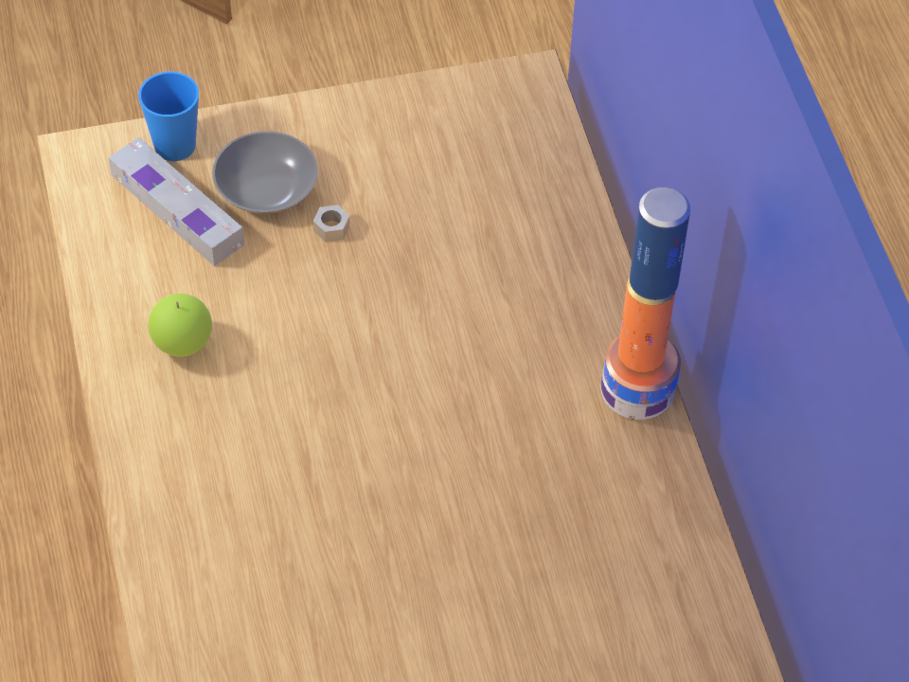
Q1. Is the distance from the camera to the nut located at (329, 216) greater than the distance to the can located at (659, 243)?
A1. Yes.

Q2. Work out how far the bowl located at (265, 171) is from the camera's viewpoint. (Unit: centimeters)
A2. ~280cm.

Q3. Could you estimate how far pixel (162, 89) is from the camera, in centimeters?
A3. ~279cm.

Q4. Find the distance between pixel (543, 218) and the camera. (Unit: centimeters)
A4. ~277cm.

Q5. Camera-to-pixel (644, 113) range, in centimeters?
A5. ~265cm.

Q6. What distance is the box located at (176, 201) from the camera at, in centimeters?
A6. ~273cm.

